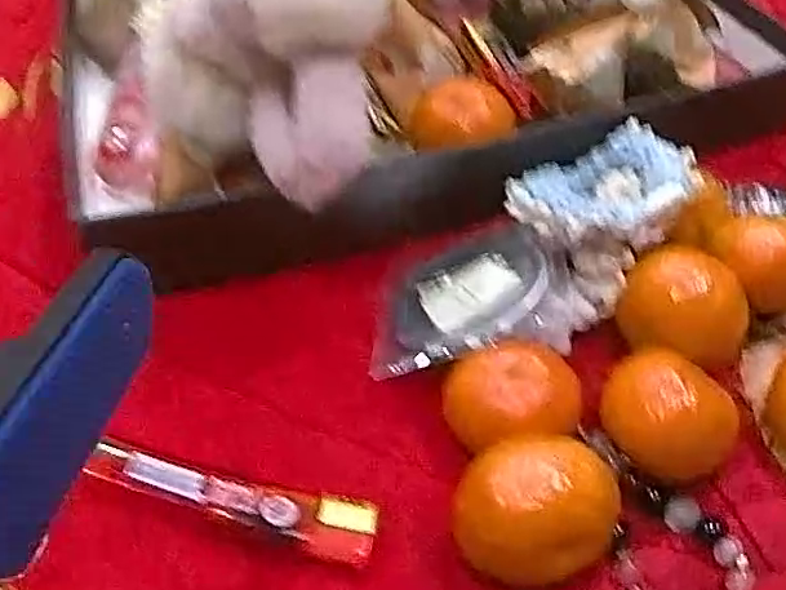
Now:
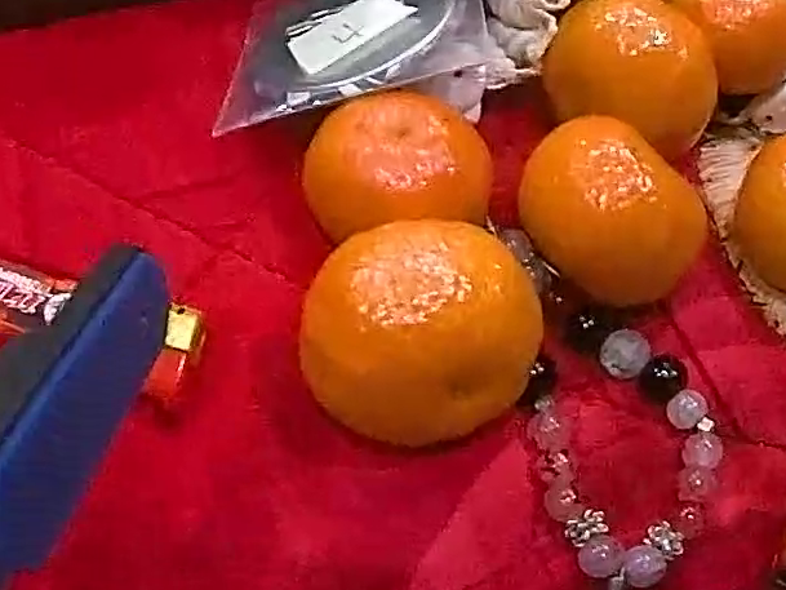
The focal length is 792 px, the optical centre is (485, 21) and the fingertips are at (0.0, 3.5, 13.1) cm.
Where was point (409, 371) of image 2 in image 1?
[531, 537]
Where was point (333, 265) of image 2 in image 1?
[472, 470]
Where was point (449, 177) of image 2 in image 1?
[550, 402]
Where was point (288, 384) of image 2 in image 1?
[445, 551]
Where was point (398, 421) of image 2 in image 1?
[521, 570]
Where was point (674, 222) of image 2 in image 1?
[713, 422]
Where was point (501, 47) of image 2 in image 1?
[583, 297]
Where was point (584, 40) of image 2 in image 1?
[645, 290]
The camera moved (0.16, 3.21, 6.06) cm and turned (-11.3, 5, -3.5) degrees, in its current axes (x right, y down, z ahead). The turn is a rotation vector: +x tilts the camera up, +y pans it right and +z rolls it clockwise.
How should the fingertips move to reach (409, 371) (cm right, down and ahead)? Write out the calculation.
In image 1: (531, 537)
Lens distortion: too large to triangulate
Estimated depth ≈ 11.2 cm
Right of the camera ≈ -1.2 cm
Down from the camera ≈ 5.3 cm
From the fingertips = (right, down, depth) - fingertips = (-1.2, 5.3, 11.2) - (0.0, 3.5, 13.1) = (-1.2, 1.8, -1.9) cm
Between the fingers? maybe
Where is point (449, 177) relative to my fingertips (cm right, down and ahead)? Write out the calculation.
In image 1: (550, 402)
Lens distortion: too large to triangulate
Estimated depth ≈ 15.0 cm
Right of the camera = (x - centre x) · depth / focal length = (449 - 485) · 15.0 / 792 = -0.7 cm
Down from the camera = (y - centre y) · depth / focal length = (177 - 21) · 15.0 / 792 = 3.0 cm
From the fingertips = (right, down, depth) - fingertips = (-0.7, 3.0, 15.0) - (0.0, 3.5, 13.1) = (-0.7, -0.5, 1.9) cm
Between the fingers? no
